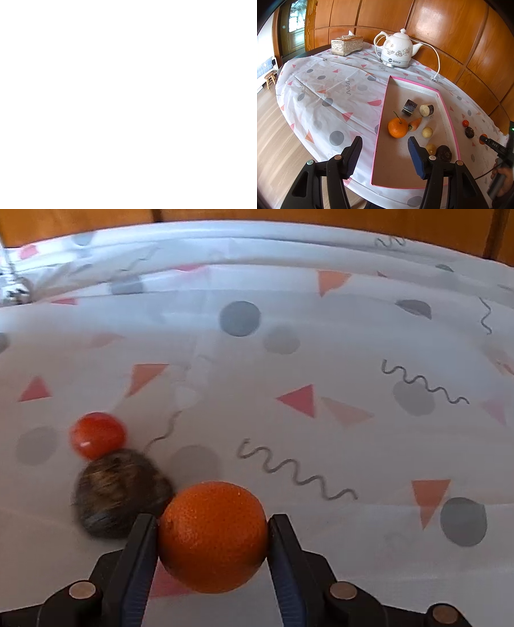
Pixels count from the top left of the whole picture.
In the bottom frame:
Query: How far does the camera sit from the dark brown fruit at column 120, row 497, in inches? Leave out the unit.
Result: 5.6
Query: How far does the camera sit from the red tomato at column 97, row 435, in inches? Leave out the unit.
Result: 6.6
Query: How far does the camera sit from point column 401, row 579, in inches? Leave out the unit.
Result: 5.6
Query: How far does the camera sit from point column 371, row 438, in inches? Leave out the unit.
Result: 7.6
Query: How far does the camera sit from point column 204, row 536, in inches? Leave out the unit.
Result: 4.0
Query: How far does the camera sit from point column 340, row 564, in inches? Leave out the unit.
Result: 5.8
